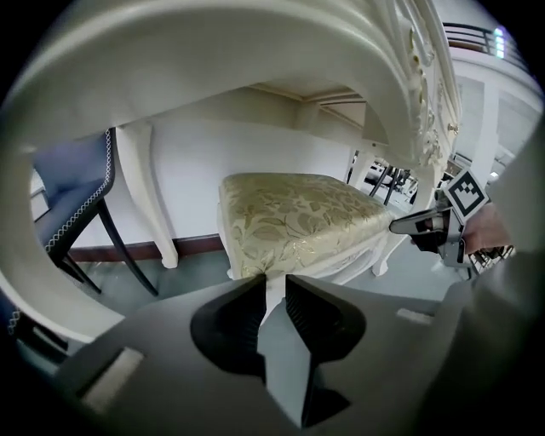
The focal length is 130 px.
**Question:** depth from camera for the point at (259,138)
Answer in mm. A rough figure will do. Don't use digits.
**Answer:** Three hundred ninety-seven millimetres.

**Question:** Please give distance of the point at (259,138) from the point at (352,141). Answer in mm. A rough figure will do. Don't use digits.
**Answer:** Three hundred fifty-nine millimetres.

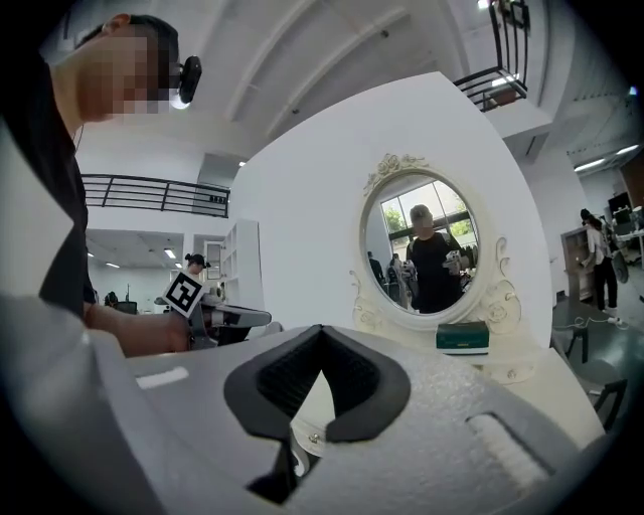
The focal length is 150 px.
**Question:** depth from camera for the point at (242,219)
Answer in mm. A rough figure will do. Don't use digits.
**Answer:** One thousand four hundred ninety-five millimetres.

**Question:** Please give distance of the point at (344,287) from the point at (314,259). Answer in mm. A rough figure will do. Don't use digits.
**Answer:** Two hundred sixty-eight millimetres.

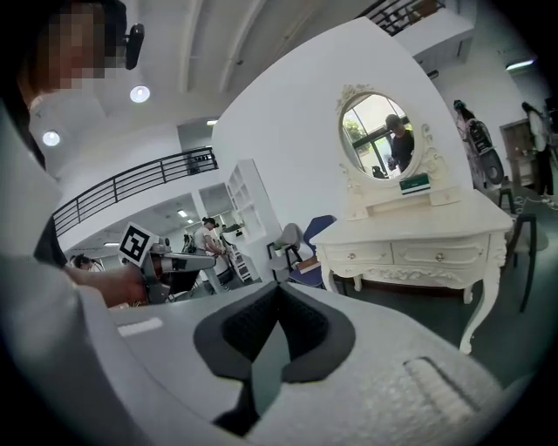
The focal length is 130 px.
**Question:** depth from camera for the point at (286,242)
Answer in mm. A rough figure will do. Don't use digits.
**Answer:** One thousand five hundred ninety-two millimetres.

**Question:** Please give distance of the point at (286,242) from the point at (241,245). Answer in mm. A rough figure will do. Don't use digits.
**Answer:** Seven hundred twenty-six millimetres.

